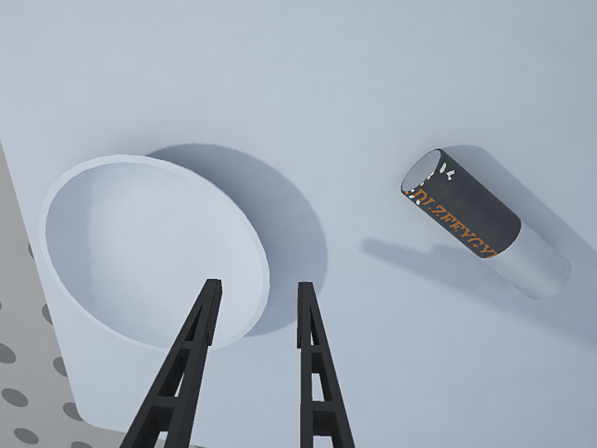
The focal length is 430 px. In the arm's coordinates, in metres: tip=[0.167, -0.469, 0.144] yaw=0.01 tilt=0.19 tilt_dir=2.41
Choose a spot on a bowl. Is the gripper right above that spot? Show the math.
Bowl: pixel (151, 249)
Where the gripper would land: (283, 220)
Offset right in the image ≈ -0.062 m
Offset up in the image ≈ -0.020 m
Image right, in the arm's axes = (cos(yaw), sin(yaw)) = (cos(0.01), sin(0.01)) = (1.000, 0.010)
Image up, in the arm's axes = (-sin(yaw), cos(yaw)) = (-0.010, 1.000)
Move = offset right * image right + offset up * image up = -0.062 * (1.000, 0.010) + (-0.020) * (-0.010, 1.000) = (-0.062, -0.021) m
Target = tip + move = (0.167, -0.469) + (-0.062, -0.021) = (0.105, -0.490) m
Distance to move = sqrt((-0.062)^2 + (-0.021)^2) = 0.065 m
Lined up (within 0.02 m)? 0.065 >= 0.02, so no
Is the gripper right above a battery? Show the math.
Battery: pixel (486, 226)
Where the gripper would land: (283, 220)
Offset right in the image ≈ 0.077 m
Offset up in the image ≈ 0.019 m
Image right, in the arm's axes = (cos(yaw), sin(yaw)) = (cos(0.01), sin(0.01)) = (1.000, 0.010)
Image up, in the arm's axes = (-sin(yaw), cos(yaw)) = (-0.010, 1.000)
Move = offset right * image right + offset up * image up = 0.077 * (1.000, 0.010) + 0.019 * (-0.010, 1.000) = (0.077, 0.020) m
Target = tip + move = (0.167, -0.469) + (0.077, 0.020) = (0.244, -0.449) m
Distance to move = sqrt(0.077^2 + 0.020^2) = 0.080 m
Lined up (within 0.02 m)? 0.080 >= 0.02, so no
